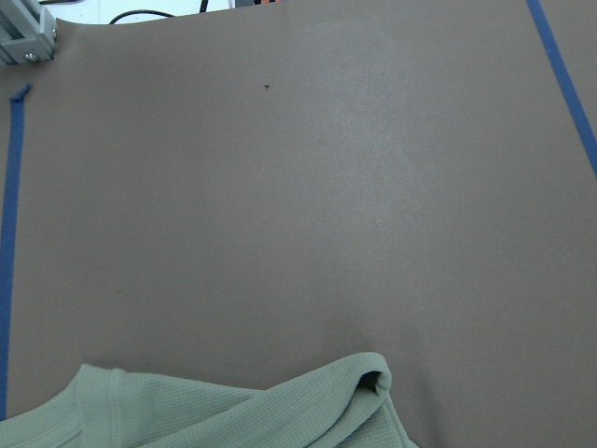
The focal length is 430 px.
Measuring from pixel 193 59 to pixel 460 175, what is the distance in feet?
0.706

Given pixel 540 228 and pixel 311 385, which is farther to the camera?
pixel 540 228

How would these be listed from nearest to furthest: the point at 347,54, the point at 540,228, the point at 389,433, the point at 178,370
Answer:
the point at 389,433 → the point at 178,370 → the point at 540,228 → the point at 347,54

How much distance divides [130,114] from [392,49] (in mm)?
202

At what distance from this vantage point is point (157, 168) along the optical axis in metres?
0.301

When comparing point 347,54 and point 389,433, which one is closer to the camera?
point 389,433

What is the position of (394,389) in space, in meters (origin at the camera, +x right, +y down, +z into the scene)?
(0.055, 0.097, 0.250)

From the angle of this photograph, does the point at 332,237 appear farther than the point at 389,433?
Yes

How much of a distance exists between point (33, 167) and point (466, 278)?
0.997 feet

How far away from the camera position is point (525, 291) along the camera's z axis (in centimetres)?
26.5

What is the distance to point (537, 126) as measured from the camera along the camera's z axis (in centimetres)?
30.2

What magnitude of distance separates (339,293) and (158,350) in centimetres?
11.5

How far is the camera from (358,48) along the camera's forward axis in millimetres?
329

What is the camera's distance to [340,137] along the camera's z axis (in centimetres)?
30.4

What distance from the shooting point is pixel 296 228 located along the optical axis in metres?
0.283

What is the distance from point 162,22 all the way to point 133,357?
0.833ft

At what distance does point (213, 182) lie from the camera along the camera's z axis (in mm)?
296

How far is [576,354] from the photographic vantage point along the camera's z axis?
0.252 meters

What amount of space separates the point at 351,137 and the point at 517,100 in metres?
0.123

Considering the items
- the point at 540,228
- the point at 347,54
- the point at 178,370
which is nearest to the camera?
the point at 178,370

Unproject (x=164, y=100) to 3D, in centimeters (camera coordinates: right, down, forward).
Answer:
(-10.0, -9.1, 31.9)

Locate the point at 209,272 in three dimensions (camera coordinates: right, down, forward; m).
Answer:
(-0.058, 0.032, 0.276)

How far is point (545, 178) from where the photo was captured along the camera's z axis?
0.948ft
